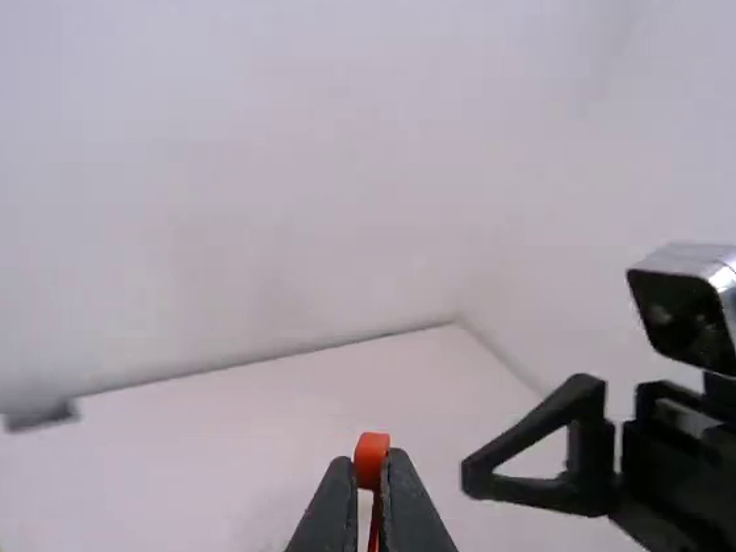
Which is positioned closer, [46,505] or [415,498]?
[415,498]

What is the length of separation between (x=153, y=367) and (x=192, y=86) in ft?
1.12

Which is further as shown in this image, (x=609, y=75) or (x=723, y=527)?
(x=609, y=75)

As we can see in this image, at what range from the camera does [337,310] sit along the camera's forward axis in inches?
31.85

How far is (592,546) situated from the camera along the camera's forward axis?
0.70m

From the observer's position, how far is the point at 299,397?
0.70m

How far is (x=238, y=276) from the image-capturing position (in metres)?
0.63

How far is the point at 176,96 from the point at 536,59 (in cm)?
55.4

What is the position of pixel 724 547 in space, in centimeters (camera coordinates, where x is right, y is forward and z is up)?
(13.3, 18.7, -10.2)

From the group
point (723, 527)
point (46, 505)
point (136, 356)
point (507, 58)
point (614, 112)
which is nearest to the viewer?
point (723, 527)

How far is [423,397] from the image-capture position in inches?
32.63

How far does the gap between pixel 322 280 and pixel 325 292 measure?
25mm

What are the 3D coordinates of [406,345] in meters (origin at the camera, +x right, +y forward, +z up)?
(0.072, 0.948, -0.128)

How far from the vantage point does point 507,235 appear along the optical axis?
1.04m

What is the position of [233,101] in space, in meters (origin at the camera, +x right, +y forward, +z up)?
(-0.130, 0.499, 0.168)

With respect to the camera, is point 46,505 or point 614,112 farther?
point 614,112

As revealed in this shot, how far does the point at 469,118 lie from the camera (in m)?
0.75

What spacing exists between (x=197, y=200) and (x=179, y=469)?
0.926 feet

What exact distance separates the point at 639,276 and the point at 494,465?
0.10m

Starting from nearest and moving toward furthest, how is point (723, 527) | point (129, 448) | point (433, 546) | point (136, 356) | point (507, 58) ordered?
1. point (433, 546)
2. point (723, 527)
3. point (129, 448)
4. point (136, 356)
5. point (507, 58)

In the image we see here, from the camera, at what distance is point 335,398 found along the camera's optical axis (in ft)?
2.40

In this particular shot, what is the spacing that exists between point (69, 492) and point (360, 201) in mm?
468

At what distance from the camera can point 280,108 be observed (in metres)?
0.54
